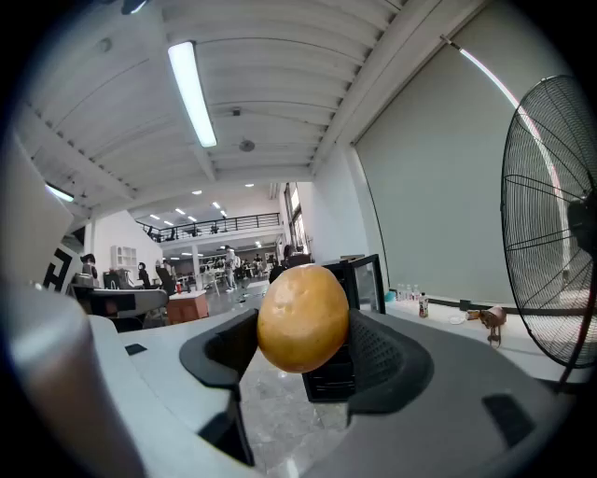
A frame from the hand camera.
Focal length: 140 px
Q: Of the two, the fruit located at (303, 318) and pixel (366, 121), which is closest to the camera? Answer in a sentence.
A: The fruit located at (303, 318) is closer.
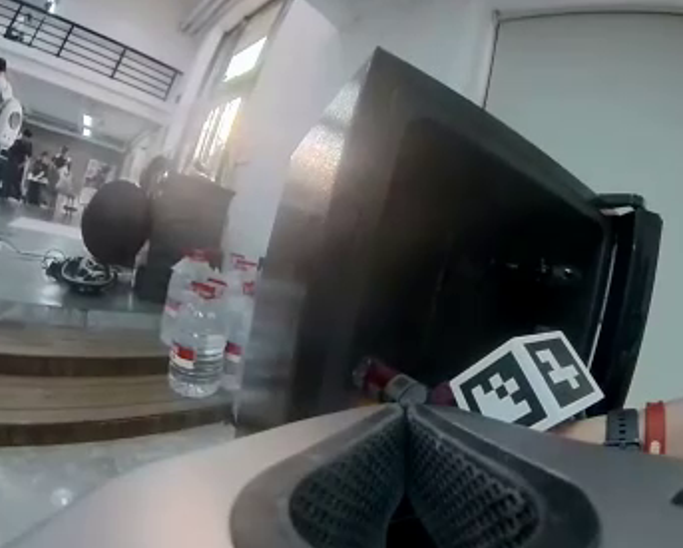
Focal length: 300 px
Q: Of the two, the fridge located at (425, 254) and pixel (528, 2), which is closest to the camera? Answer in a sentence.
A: The fridge located at (425, 254) is closer.
